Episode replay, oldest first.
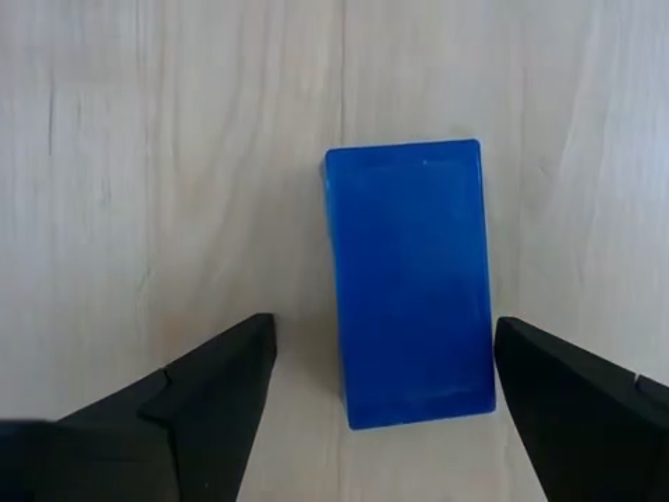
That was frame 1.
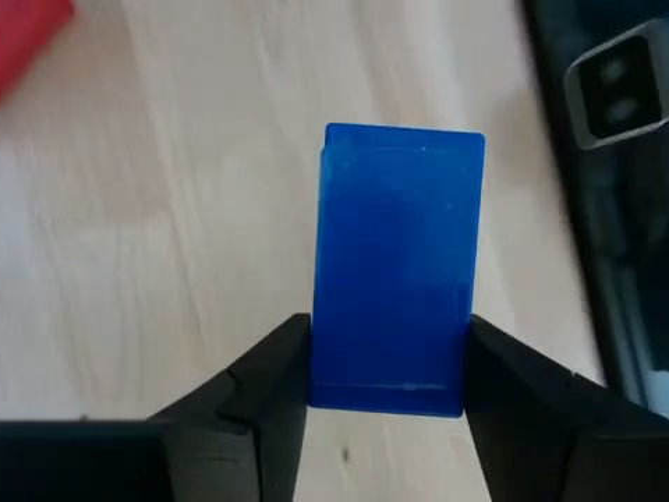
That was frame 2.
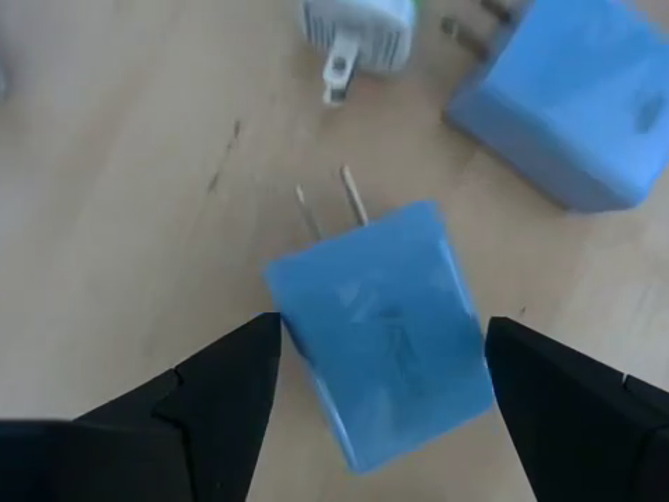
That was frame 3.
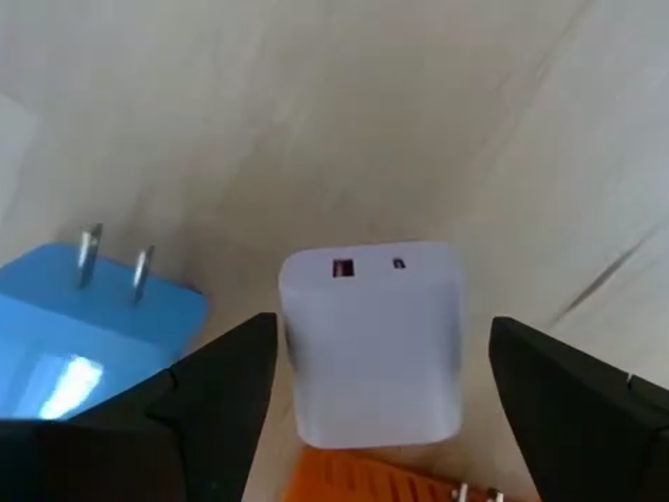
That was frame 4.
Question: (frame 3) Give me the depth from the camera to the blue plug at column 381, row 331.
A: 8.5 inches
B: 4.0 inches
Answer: B

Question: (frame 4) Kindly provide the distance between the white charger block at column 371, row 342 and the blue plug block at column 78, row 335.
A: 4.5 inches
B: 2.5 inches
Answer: B

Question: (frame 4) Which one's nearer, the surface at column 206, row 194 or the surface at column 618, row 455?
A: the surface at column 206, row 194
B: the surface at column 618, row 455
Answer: B

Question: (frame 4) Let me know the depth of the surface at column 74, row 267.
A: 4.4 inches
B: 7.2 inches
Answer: A

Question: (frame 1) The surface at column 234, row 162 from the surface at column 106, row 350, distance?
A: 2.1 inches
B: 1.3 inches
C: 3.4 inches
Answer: A

